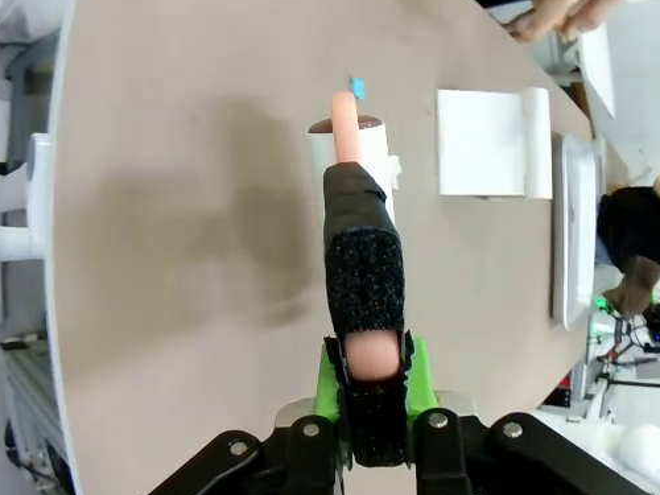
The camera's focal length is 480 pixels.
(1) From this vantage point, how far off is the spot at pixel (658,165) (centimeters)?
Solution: 322.2 centimeters
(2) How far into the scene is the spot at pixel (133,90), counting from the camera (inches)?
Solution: 8.4 inches
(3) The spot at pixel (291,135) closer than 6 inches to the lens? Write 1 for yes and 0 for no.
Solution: 0
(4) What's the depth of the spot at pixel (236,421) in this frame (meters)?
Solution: 0.270 meters
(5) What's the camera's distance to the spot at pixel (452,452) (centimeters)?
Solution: 9.1 centimeters
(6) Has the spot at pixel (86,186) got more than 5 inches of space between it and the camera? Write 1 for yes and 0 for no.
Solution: 1
